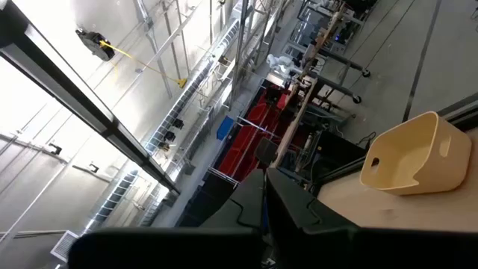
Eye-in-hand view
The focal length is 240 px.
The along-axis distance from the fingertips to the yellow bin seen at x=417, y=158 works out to 10.6 inches.
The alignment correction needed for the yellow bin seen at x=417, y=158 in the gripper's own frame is 11.2 inches to the right and 4.8 inches down.
